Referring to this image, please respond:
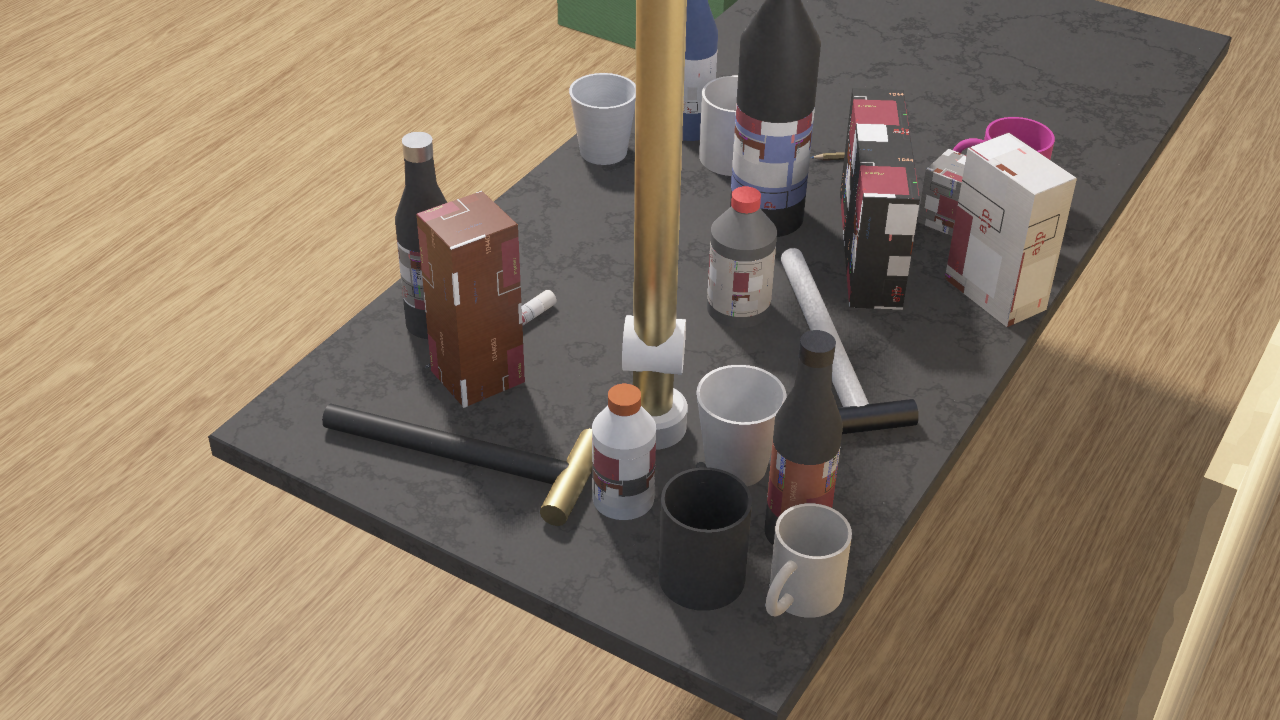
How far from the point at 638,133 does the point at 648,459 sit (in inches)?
12.06

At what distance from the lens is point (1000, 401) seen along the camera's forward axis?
2632 mm

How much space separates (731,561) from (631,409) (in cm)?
16.3

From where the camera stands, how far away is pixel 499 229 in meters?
1.488

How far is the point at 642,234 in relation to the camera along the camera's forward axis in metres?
1.391

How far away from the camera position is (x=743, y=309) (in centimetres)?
168.3

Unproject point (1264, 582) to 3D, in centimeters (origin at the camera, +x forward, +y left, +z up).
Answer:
(233.1, -92.8, -33.1)

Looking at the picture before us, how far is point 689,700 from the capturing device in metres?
2.152

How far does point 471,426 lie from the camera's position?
1.574 meters

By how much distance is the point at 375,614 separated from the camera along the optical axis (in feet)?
7.416

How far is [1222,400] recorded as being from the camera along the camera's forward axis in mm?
2642

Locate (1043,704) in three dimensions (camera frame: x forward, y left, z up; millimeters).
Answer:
(2155, -554, -473)

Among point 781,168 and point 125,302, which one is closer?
point 781,168

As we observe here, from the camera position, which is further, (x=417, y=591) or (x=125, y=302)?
(x=125, y=302)

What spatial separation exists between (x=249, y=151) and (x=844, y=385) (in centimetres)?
192.9

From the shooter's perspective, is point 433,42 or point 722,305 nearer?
point 722,305

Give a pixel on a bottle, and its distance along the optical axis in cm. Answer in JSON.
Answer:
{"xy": [806, 434], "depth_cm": 135.5}

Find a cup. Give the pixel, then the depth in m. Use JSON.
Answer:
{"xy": [739, 404], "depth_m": 1.528}

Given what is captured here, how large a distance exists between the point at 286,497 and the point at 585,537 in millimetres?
1098
